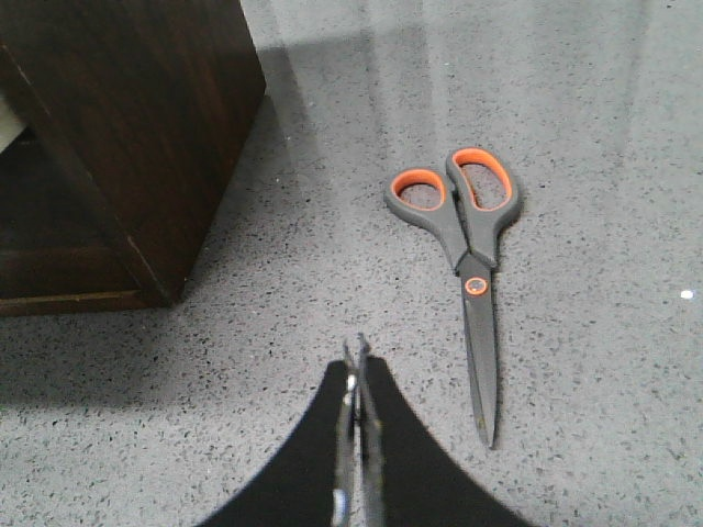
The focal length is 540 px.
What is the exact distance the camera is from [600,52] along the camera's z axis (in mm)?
435

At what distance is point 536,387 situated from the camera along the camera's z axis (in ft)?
0.779

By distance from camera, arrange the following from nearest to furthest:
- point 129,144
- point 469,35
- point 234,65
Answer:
point 129,144, point 234,65, point 469,35

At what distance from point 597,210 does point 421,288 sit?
4.44 inches

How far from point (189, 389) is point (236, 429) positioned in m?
0.037

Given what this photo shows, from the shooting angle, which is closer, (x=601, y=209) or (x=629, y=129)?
(x=601, y=209)

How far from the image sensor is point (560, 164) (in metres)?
0.344

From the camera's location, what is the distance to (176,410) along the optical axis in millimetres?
262

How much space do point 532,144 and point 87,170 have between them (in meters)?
0.271

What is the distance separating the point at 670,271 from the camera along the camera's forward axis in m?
0.269

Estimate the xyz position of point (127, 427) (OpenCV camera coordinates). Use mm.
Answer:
(-109, 84, 260)

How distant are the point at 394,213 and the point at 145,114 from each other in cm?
15.1

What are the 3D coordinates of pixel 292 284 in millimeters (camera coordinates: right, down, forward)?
(-36, 19, 309)

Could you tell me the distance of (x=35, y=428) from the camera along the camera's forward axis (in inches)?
10.57

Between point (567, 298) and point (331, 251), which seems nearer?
point (567, 298)

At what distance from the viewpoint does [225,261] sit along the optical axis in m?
0.333

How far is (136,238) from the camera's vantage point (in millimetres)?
270

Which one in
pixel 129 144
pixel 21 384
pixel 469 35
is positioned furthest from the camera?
pixel 469 35

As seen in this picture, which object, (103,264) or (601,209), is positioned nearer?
(103,264)

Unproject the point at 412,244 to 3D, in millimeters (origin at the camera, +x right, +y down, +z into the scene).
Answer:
(33, -5, 316)

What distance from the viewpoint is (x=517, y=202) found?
1.015 ft

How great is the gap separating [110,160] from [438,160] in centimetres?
20.9

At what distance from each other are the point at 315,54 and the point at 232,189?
214mm
